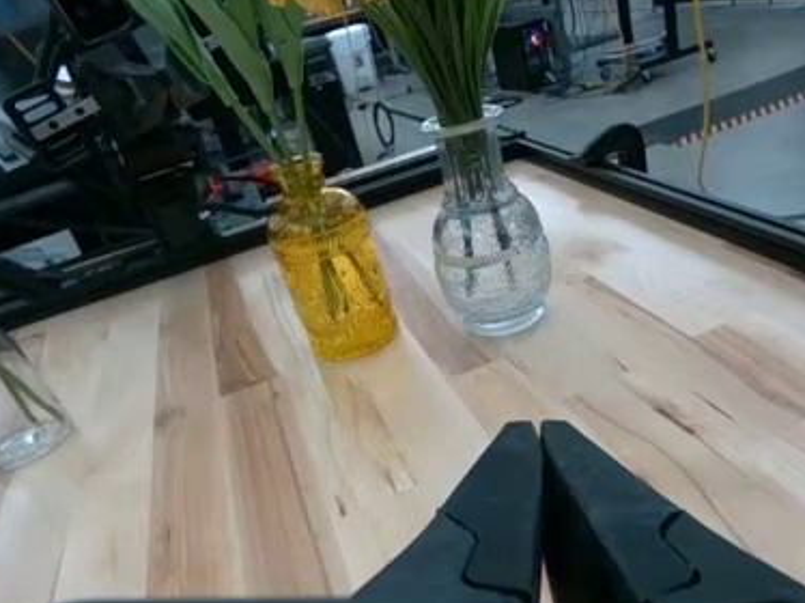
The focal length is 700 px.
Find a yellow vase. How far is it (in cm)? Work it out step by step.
Pixel: (317, 227)
Edges: (297, 165), (361, 357)
Apparent size = sqrt((361 - 297)**2 + (357 - 165)**2) = 202 px
Physical size ~ 12.9 cm
Distance from the camera = focal length * physical size / apparent size = 700 * 12.9 / 202 = 44.7 cm
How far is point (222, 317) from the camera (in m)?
0.579
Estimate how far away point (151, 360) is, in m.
0.538
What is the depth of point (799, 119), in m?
3.490
